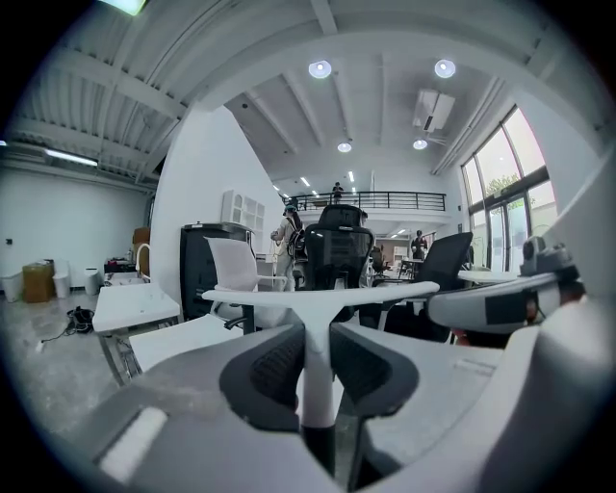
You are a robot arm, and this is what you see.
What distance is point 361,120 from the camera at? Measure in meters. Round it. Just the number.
4.0

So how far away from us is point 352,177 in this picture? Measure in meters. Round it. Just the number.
5.4

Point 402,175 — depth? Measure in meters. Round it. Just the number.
4.8

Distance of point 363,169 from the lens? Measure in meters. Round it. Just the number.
5.2

